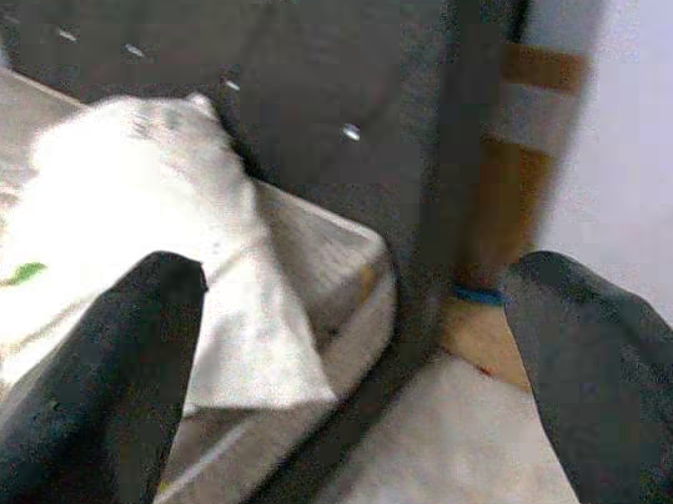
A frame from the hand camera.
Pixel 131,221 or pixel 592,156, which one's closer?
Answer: pixel 131,221
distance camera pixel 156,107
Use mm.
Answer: 757
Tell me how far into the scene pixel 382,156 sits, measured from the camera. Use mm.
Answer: 733
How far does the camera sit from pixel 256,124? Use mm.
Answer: 852
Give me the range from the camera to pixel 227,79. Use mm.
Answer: 843
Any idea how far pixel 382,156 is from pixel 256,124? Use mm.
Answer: 248
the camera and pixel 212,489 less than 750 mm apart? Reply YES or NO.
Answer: YES
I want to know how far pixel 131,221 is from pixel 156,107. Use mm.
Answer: 290
